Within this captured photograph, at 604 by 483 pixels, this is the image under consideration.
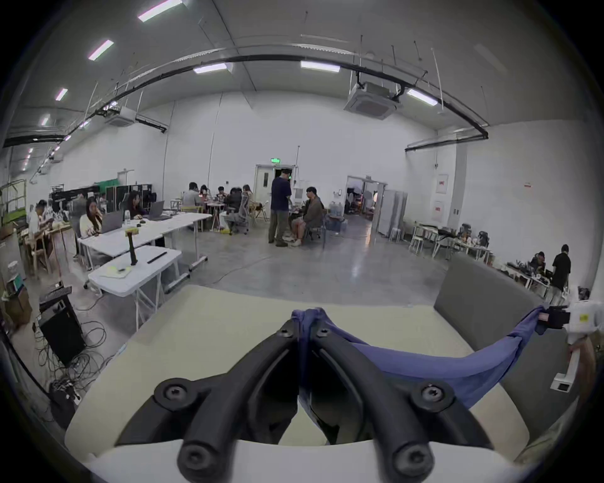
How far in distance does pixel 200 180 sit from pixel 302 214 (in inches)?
197.06

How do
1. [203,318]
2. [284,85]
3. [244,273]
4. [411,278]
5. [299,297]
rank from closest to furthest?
[203,318]
[299,297]
[244,273]
[411,278]
[284,85]

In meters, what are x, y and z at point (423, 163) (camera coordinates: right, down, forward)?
(5.315, -3.469, 6.226)

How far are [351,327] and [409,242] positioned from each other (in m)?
6.184

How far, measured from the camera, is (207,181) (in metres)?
6.334

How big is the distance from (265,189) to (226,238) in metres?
3.251

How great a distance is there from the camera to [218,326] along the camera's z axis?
0.833 meters

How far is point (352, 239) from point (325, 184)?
2.479 m

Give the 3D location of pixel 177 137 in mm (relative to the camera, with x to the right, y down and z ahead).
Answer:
(-5401, -4546, 5674)

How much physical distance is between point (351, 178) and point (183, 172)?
6964mm

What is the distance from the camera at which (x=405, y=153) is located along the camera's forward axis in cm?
614.6

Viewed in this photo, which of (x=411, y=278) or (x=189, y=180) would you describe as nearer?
(x=411, y=278)

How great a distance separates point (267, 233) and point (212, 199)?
70.63 inches

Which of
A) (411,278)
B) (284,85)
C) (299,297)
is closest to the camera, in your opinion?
(299,297)

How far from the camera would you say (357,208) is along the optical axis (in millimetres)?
7477

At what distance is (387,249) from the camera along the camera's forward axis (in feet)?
15.704

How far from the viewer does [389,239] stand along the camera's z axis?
5952 mm

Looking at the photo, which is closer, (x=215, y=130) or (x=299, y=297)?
(x=299, y=297)

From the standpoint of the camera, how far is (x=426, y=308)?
116.1 cm

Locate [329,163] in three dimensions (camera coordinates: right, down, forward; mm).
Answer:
(1015, -2994, 6310)

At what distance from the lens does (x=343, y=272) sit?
9.774 ft

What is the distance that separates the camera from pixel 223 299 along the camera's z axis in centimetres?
106.9

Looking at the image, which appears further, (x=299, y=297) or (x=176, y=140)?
(x=176, y=140)
